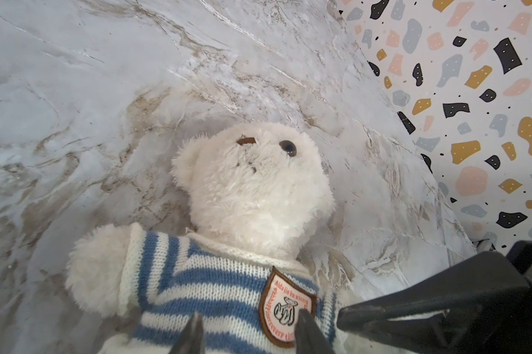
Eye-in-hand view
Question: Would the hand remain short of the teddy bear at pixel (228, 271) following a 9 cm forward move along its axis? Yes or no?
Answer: no

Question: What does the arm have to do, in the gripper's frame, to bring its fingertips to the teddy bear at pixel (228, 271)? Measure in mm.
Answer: left by 11, down by 22 and forward by 50

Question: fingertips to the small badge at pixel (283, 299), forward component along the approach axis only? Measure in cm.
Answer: 4.0

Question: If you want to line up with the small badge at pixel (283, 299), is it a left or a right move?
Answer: right

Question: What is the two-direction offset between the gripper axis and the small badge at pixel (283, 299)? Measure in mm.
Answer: right by 20 and down by 32

